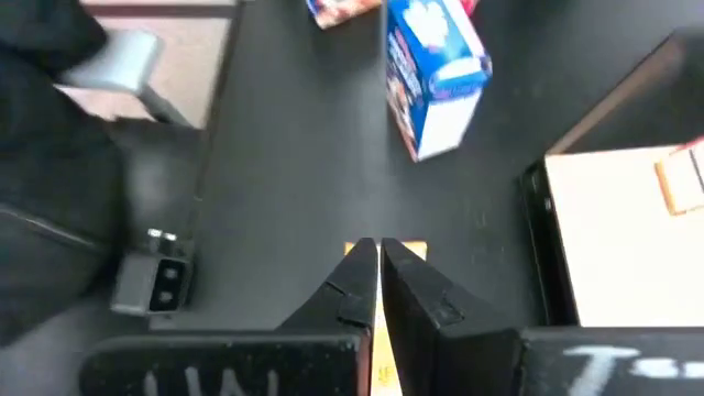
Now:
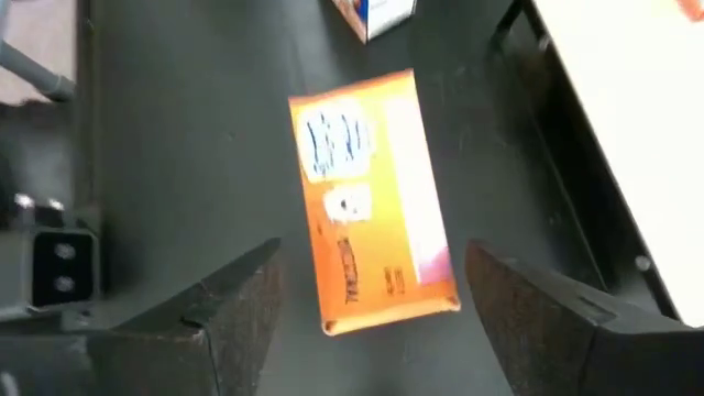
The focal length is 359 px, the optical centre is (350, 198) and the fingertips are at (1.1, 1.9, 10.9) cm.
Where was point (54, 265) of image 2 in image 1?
[162, 283]
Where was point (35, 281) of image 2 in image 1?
[153, 292]
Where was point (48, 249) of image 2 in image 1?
[161, 270]
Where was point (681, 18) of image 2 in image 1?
[664, 211]
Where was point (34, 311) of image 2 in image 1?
[147, 313]
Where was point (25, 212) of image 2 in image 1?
[154, 242]
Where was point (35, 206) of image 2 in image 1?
[160, 238]
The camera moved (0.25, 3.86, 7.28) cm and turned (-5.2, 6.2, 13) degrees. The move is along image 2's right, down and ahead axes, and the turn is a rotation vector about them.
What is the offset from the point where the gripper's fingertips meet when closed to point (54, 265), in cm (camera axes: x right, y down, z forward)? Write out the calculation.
Match in image 1: (162, 283)
Lens distortion: small
Without the rotation = (162, 283) rotated by (5.2, -6.2, -13) degrees = (137, 299)
Disparity in x = 137 - 54 = 83 px
Pixels from centre = 137 - 350 = -213 px
Depth = (focal length * move right - pixels from centre * move ahead) / disparity = (359 * 0.25 - (-213) * 7.28) / 83 = (89.75 - (-1550.64)) / 83 = 1640.39 / 83 = 19.8 cm
Right of the camera ~ -16.6 cm
Down from the camera ~ 3.8 cm
From the fingertips = (right, down, depth) - fingertips = (-16.6, 3.8, 19.8) - (1.1, 1.9, 10.9) = (-17.7, 1.9, 8.9) cm
Between the fingers? no
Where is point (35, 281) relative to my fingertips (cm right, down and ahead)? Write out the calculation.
Match in image 1: (153, 292)
Lens distortion: small
Without the rotation = (153, 292) rotated by (5.2, -6.2, -13) degrees = (130, 311)
Disparity in x = 130 - 35 = 95 px
Pixels from centre = 130 - 350 = -220 px
Depth = (focal length * move right - pixels from centre * move ahead) / disparity = (359 * 0.25 - (-220) * 7.28) / 95 = (89.75 - (-1601.6)) / 95 = 1691.35 / 95 = 17.8 cm
Right of the camera ~ -15.9 cm
Down from the camera ~ 4.2 cm
From the fingertips = (right, down, depth) - fingertips = (-15.9, 4.2, 17.8) - (1.1, 1.9, 10.9) = (-17.0, 2.3, 6.9) cm
Between the fingers? no
